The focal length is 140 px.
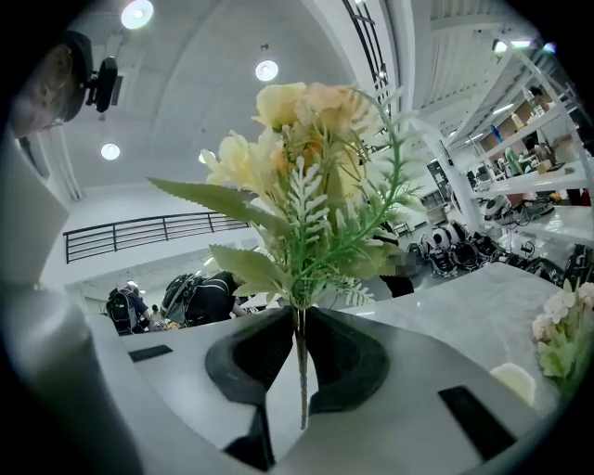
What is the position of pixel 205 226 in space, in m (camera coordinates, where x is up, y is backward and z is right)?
(0.446, -4.262, -3.259)

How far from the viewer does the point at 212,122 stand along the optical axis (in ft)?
10.95

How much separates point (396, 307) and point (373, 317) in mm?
100

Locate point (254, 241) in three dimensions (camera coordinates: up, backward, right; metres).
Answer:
(-0.074, -5.391, -1.818)

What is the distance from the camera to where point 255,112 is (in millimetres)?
3873

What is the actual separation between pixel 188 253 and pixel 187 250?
0.09m

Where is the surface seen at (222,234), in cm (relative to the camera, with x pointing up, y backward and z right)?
(19.8, -459.1, -277.9)

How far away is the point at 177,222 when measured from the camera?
363.0cm

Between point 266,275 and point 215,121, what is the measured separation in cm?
580.3

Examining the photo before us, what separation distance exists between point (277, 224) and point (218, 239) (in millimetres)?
5179

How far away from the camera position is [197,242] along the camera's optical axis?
3.91m

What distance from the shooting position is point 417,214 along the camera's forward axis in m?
4.25

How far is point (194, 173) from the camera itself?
4.29 m

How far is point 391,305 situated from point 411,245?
235.2 cm

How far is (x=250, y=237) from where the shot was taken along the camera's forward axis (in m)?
5.32

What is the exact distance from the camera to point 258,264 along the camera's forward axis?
0.10 meters

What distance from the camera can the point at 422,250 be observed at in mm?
1947
